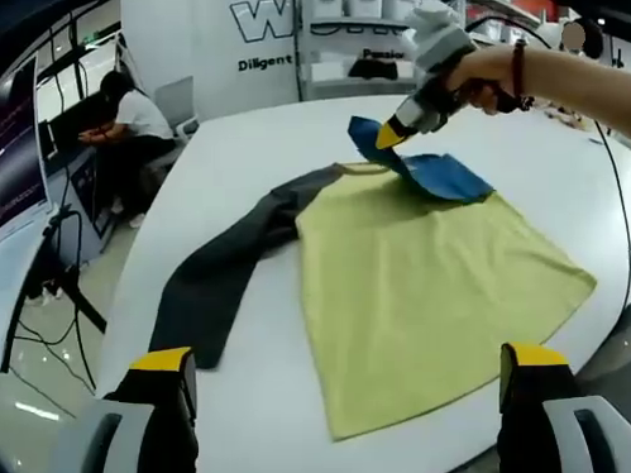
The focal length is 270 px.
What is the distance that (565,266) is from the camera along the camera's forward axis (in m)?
0.242

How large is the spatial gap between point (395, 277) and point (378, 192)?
178 millimetres

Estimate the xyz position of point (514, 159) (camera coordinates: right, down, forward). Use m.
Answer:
(0.481, -0.189, 0.507)

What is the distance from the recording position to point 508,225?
0.324 meters

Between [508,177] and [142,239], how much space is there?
718 mm

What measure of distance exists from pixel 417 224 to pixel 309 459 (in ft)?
1.023

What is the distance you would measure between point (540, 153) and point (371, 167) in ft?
1.816

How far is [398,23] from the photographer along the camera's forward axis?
65.50 inches

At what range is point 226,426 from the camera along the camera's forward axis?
18.1 cm

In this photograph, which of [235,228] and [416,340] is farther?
[235,228]

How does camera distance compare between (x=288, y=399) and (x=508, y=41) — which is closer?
(x=288, y=399)

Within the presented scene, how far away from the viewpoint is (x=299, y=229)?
35.6 cm

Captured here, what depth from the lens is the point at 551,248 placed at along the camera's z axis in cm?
27.7

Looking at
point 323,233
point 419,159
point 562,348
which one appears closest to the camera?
point 562,348

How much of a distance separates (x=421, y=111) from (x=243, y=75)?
2513 millimetres

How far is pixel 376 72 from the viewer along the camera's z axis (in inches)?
77.57

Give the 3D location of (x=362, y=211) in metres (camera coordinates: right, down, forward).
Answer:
(0.068, -0.036, 0.384)

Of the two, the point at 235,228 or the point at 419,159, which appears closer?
the point at 235,228

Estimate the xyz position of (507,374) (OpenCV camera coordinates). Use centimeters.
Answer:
(7.0, 5.3, 7.1)

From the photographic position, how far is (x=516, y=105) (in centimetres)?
21.9

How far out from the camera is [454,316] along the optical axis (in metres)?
0.236

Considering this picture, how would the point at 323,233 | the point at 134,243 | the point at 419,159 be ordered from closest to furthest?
1. the point at 323,233
2. the point at 134,243
3. the point at 419,159

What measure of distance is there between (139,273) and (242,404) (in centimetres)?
25.9
